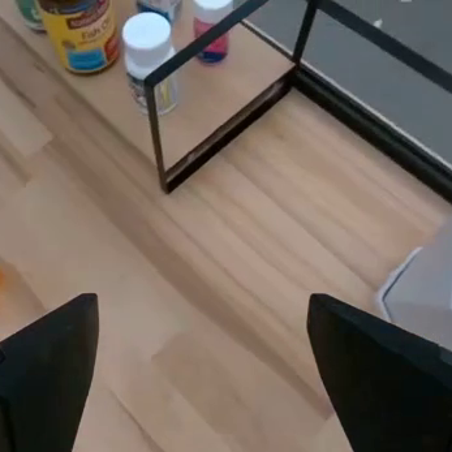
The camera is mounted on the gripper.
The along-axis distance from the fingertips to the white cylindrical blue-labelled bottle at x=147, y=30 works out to 12.7 inches.
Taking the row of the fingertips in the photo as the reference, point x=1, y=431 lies below it.
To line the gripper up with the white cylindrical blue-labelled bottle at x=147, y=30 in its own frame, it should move 1.2 inches left and 3.8 inches up.
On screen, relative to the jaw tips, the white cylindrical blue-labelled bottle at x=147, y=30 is higher.
